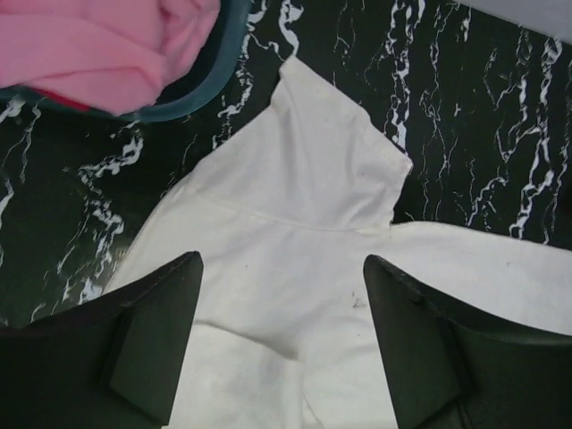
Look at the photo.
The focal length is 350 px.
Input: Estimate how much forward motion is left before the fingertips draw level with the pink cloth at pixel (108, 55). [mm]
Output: 165 millimetres
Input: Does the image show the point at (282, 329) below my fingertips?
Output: Yes
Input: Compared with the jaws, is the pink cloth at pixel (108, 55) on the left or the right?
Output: Left
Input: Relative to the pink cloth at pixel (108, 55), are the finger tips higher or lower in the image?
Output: Lower
